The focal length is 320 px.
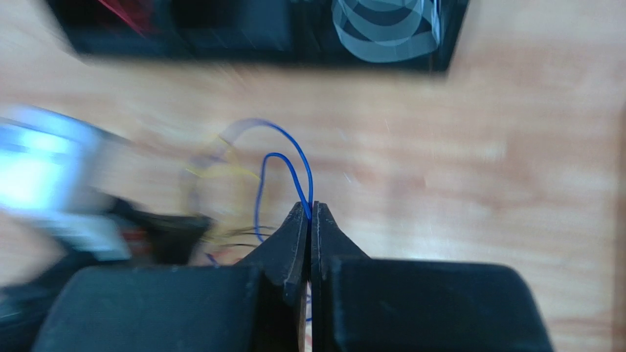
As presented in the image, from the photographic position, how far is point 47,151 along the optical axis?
15.0 centimetres

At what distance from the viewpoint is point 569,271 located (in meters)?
0.256

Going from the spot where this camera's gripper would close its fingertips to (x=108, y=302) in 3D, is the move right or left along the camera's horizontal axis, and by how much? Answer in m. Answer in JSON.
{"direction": "left", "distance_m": 0.020}

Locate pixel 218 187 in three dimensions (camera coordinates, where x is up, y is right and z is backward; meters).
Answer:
(-0.013, -0.093, -0.323)

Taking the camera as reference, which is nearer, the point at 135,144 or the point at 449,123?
the point at 449,123

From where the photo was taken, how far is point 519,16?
0.938ft

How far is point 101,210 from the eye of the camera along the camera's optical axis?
7.48 inches

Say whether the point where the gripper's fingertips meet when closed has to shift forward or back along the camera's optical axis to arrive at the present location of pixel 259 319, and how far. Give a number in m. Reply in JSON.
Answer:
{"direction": "back", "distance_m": 0.113}

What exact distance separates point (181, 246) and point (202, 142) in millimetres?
124

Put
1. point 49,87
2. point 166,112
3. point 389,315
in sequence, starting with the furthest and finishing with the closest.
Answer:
point 49,87
point 166,112
point 389,315

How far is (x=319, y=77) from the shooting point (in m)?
0.316

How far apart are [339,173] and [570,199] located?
0.642 feet

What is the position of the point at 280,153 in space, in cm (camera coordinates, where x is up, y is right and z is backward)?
(2.2, -2.8, -31.5)

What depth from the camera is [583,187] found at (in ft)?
0.856

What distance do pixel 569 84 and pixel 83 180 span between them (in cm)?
37.0

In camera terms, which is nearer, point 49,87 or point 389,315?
point 389,315

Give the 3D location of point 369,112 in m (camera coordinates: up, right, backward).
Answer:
(0.060, 0.059, -0.302)

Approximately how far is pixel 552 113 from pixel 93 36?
0.445 m

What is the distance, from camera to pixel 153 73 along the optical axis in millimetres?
354

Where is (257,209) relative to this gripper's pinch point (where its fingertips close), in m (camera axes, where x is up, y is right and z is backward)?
(-0.017, -0.051, -0.163)

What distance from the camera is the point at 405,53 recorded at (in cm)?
26.3

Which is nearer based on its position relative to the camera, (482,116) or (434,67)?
(434,67)

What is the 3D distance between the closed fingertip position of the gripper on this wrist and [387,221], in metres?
0.158

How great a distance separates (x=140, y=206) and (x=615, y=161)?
0.445 metres

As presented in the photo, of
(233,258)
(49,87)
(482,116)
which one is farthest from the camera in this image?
(49,87)

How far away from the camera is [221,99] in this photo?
0.334m

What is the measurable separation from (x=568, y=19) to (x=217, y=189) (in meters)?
0.361
